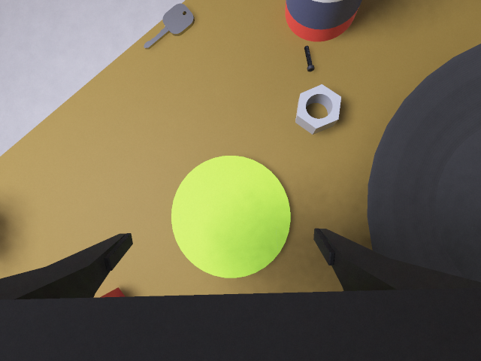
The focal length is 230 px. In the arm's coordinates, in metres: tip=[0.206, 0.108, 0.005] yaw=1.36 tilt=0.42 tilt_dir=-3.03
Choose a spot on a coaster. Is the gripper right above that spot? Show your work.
Coaster: pixel (231, 216)
Going straight down, the gripper lands at: (241, 224)
Error right in the picture ~ -0.009 m
Error up in the picture ~ 0.006 m
Picture right, in the arm's axes = (cos(yaw), sin(yaw)) = (cos(1.36), sin(1.36)) = (0.209, 0.978)
Picture up, in the arm's axes = (-sin(yaw), cos(yaw)) = (-0.978, 0.209)
Move = error right * picture right + error up * picture up = -0.009 * (0.209, 0.978) + 0.006 * (-0.978, 0.209) = (-0.008, -0.008) m
New position = tip + move = (0.206, 0.108) + (-0.008, -0.008) = (0.198, 0.100) m
Length of the move = sqrt((-0.008)**2 + (-0.008)**2) = 0.011 m
Lined up (within 0.02 m)? 0.011 < 0.02, so yes
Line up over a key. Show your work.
Key: pixel (173, 23)
Going straight down, the gripper lands at: (241, 224)
Error right in the picture ~ -0.062 m
Error up in the picture ~ 0.194 m
Picture right, in the arm's axes = (cos(yaw), sin(yaw)) = (cos(1.36), sin(1.36)) = (0.209, 0.978)
Picture up, in the arm's axes = (-sin(yaw), cos(yaw)) = (-0.978, 0.209)
Move = error right * picture right + error up * picture up = -0.062 * (0.209, 0.978) + 0.194 * (-0.978, 0.209) = (-0.203, -0.020) m
New position = tip + move = (0.206, 0.108) + (-0.203, -0.020) = (0.003, 0.088) m
Length of the move = sqrt((-0.203)**2 + (-0.020)**2) = 0.204 m
Already lined up (within 0.02 m)? 0.204 >= 0.02, so no
